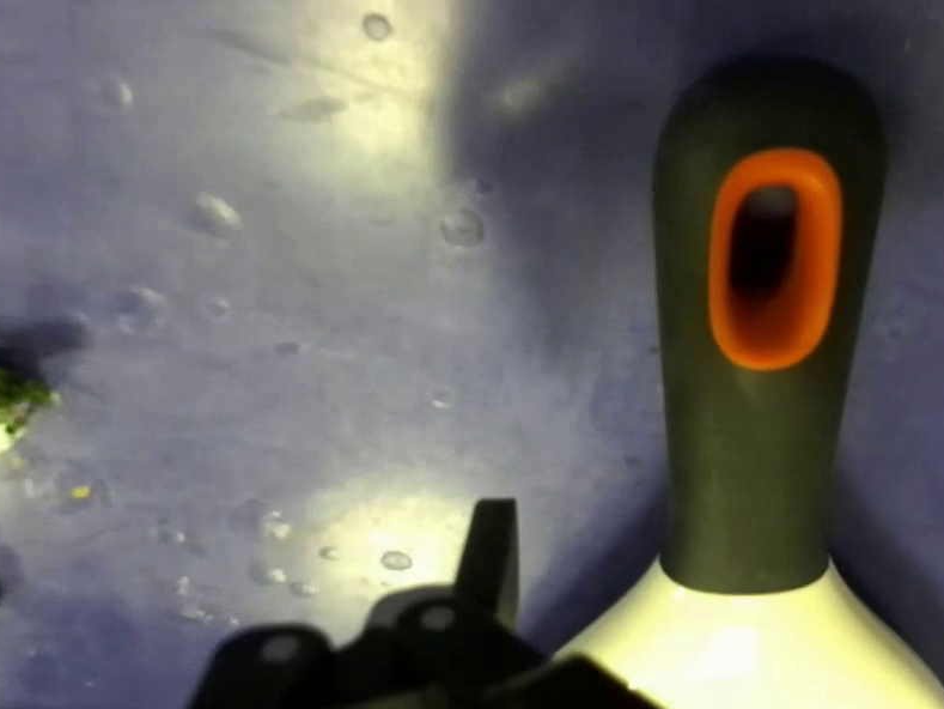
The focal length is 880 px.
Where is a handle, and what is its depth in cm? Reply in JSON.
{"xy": [767, 163], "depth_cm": 13.4}
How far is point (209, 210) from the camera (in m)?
0.164
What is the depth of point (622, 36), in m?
0.143
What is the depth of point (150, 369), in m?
0.188
